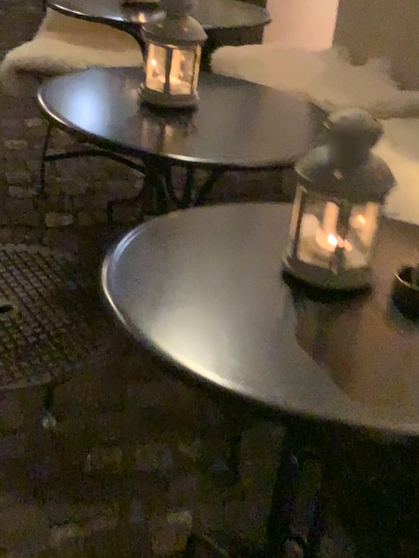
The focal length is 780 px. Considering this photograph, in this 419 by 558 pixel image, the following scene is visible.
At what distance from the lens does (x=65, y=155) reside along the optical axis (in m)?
3.01

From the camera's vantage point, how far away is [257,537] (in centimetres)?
151

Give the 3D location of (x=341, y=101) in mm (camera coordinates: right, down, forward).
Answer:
(371, -499, 2198)

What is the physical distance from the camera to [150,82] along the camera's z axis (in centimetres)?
147

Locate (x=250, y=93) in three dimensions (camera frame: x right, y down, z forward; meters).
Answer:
(0.09, -0.39, 1.66)

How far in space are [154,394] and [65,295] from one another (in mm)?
493

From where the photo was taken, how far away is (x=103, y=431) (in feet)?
5.90

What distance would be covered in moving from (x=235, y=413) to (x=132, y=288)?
1.00 metres

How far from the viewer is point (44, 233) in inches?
100

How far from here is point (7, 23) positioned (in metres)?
4.55

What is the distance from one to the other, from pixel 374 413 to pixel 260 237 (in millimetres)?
408

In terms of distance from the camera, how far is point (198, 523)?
1564 millimetres

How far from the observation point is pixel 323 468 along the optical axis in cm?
166

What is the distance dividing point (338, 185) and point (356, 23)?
6.27 ft

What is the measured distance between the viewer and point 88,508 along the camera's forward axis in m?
1.59

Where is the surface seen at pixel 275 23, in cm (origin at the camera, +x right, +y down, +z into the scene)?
(29, -113, 349)

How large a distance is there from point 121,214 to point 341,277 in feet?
5.87
